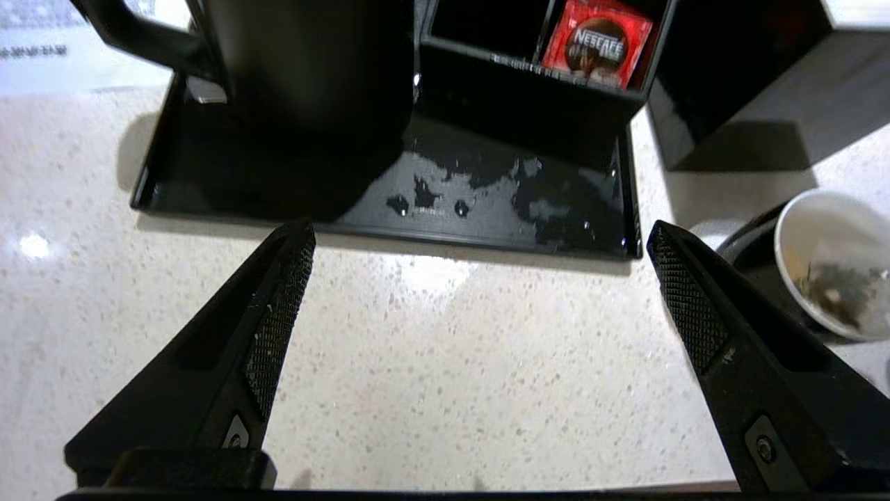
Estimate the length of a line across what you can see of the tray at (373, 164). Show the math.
Physical span ≈ 35.6 cm
Endpoints: (152, 143), (635, 190)
Span in pixels = √((635 - 152)² + (190 - 143)²) = 485 px
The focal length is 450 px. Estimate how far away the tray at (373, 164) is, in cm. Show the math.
Depth = focal length · physical span / span in pixels = 450 · 35.6 / 485 = 33.0 cm
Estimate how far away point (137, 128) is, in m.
0.331
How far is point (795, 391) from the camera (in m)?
0.068
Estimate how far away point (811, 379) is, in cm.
7.0
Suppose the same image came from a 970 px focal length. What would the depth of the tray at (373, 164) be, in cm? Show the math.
Depth = focal length · physical span / span in pixels = 970 · 35.6 / 485 = 71.2 cm
